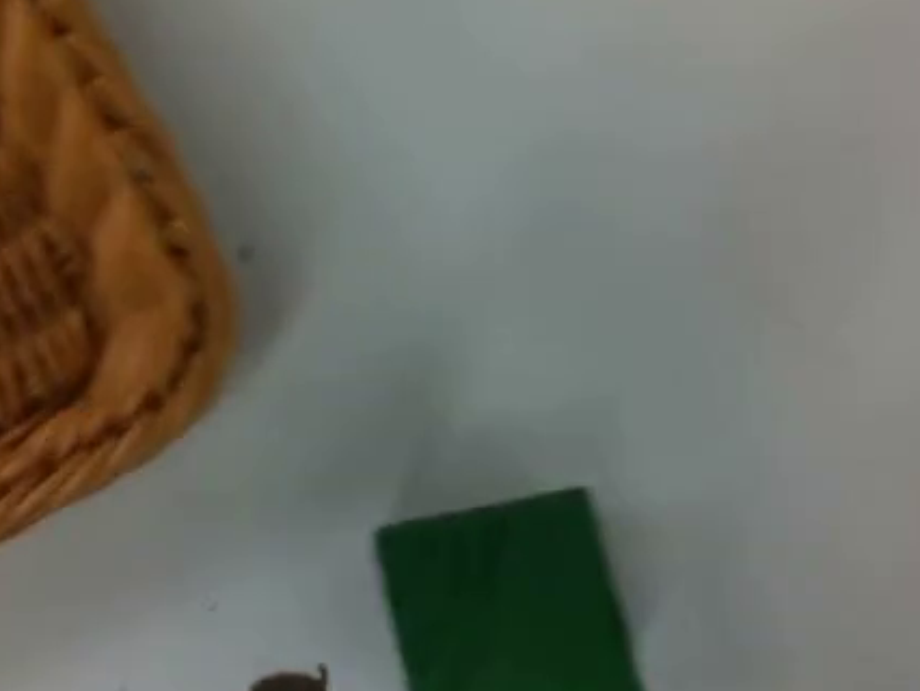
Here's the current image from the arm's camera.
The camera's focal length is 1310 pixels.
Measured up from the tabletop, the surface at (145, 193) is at 6.4cm.
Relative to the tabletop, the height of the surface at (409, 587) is 4.9cm.
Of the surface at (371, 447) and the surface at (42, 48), the surface at (371, 447) is lower.
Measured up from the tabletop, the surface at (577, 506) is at 4.9cm.
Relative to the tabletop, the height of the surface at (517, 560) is 4.9cm.
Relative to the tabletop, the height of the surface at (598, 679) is 5.0cm.
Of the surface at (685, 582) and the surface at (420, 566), the surface at (420, 566) is higher.
